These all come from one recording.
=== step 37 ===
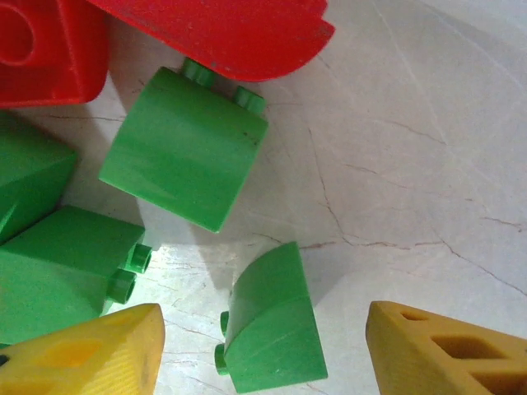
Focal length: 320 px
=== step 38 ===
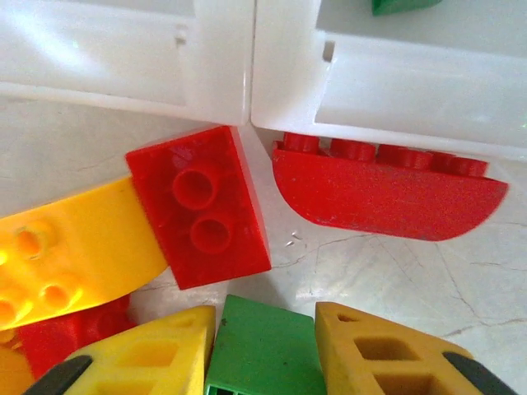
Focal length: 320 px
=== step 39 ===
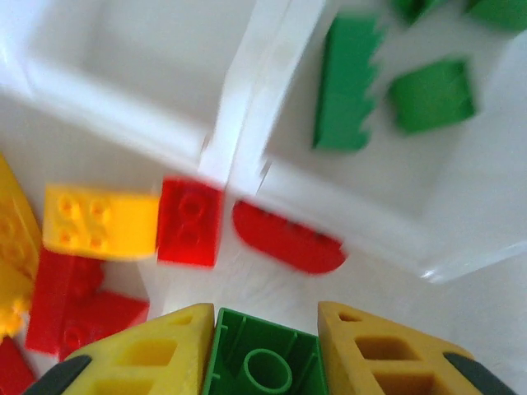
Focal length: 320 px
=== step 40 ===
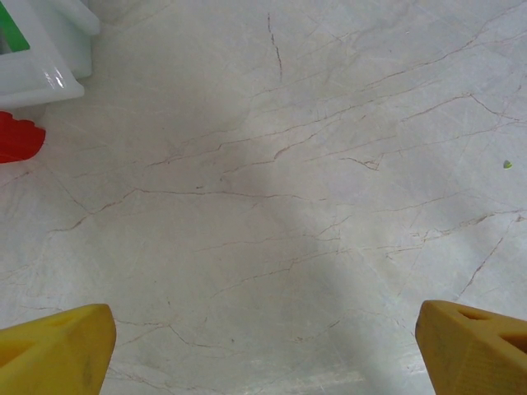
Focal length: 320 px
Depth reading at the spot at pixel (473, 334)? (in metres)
~0.070 metres
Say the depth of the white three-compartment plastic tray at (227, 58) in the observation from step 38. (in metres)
~0.065 metres
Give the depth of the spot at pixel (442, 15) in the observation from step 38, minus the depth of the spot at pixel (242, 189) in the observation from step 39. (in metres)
-0.059 metres
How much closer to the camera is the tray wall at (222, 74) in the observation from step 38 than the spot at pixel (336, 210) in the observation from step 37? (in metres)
0.043 metres
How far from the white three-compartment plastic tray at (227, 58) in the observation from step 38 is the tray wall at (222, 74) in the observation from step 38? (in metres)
~0.005 metres
